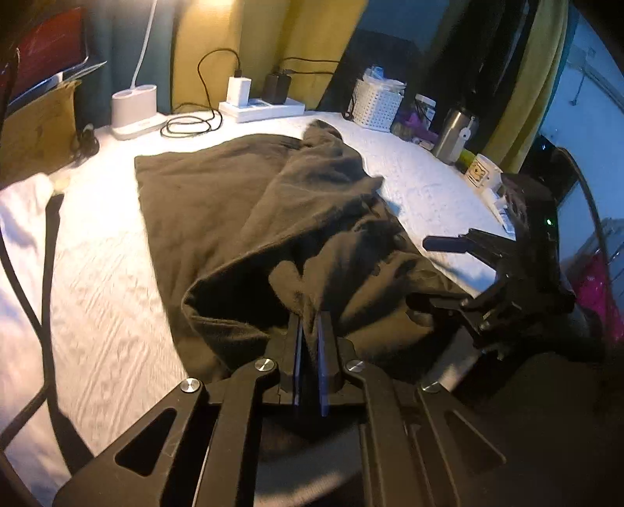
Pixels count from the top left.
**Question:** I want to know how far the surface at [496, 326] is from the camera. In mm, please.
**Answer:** 127 mm

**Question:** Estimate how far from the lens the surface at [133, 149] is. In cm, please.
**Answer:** 25.8 cm

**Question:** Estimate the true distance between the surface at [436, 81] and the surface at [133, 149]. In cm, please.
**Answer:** 103.8 cm

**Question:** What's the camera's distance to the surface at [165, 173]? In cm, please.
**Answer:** 22.6 cm

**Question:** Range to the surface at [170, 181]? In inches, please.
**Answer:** 8.5 in

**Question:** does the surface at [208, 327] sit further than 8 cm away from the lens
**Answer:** yes

